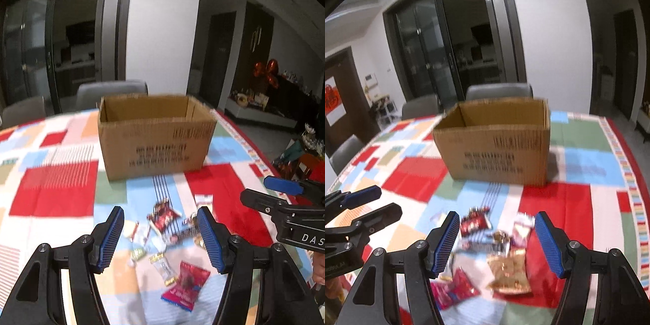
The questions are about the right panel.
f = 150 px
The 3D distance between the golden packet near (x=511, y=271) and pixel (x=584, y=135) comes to 466 mm.
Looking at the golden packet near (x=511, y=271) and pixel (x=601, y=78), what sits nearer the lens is the golden packet near (x=511, y=271).
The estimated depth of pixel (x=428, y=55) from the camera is 1383 mm.
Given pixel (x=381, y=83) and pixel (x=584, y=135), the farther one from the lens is pixel (x=381, y=83).
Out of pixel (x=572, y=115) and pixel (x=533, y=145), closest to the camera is pixel (x=533, y=145).
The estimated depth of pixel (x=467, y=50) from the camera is 3132 mm.
